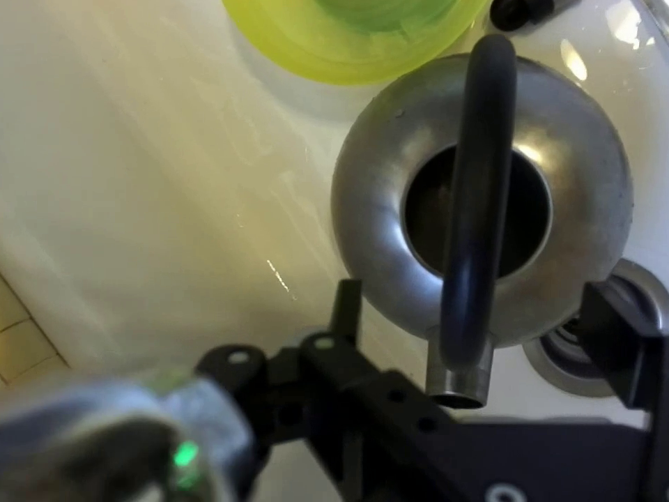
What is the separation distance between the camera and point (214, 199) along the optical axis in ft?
1.39

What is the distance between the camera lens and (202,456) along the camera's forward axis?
0.09 metres

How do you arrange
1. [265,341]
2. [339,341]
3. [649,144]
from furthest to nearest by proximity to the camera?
[265,341] → [649,144] → [339,341]

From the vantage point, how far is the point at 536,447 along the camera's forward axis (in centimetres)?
8.6

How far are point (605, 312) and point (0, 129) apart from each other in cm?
34.6

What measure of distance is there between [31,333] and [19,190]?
0.272 feet

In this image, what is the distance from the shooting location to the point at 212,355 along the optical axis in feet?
0.38

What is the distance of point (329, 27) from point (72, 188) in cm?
19.3

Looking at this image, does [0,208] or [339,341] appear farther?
[0,208]

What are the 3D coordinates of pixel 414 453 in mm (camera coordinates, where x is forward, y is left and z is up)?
(78, -12, -31)

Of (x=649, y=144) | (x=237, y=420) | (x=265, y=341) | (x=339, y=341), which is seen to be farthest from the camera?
(x=265, y=341)

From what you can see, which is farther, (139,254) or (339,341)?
(139,254)

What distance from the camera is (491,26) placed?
0.35m

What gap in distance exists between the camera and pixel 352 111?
0.39m

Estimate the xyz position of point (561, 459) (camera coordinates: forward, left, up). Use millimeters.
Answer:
(83, -38, -35)

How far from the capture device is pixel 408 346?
40.6cm

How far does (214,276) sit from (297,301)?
0.229 ft

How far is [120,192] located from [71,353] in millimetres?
123

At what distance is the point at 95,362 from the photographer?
11.66 inches

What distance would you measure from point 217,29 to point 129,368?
10.27 inches

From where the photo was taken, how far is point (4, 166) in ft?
1.03

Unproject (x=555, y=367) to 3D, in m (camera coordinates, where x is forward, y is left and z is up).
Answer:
(0.369, -0.164, -0.087)

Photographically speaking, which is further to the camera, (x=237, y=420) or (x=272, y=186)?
(x=272, y=186)
